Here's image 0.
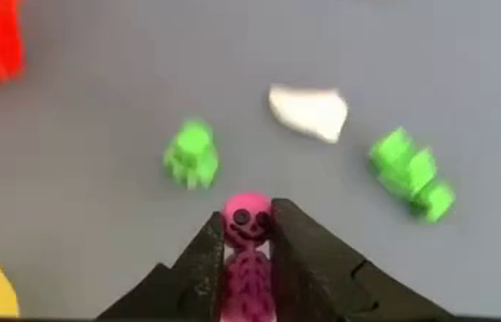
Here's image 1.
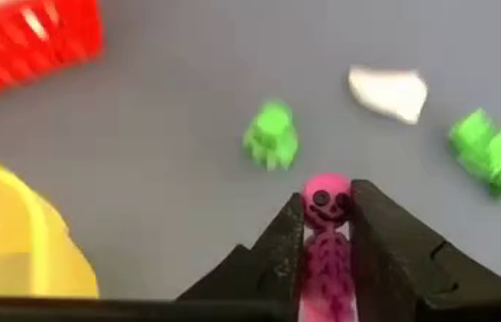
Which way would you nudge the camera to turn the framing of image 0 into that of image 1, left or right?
left
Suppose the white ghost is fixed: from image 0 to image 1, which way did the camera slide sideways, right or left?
left
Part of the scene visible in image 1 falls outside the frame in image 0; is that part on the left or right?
left
